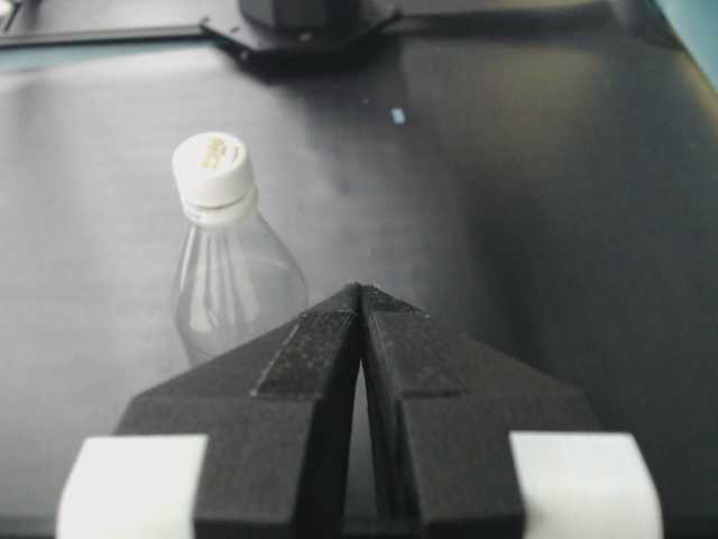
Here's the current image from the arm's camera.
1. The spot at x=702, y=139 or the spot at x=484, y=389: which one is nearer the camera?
Pretty sure it's the spot at x=484, y=389.
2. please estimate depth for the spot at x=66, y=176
Roughly 62.8cm.
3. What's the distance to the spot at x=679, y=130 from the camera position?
64.2cm.
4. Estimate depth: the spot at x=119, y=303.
Looks like 52.2cm.
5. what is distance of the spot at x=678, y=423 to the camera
About 43.7cm from the camera.
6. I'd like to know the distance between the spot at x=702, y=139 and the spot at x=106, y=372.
roughly 52.3cm
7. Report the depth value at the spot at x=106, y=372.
It's 48.0cm away.
